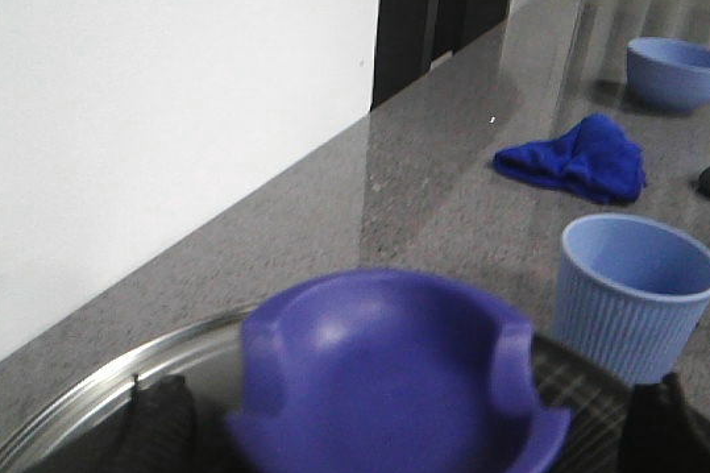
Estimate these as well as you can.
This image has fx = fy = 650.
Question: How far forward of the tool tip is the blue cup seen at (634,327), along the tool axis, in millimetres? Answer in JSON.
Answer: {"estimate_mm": 187}

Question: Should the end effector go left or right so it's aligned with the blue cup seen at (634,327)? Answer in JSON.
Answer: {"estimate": "right"}

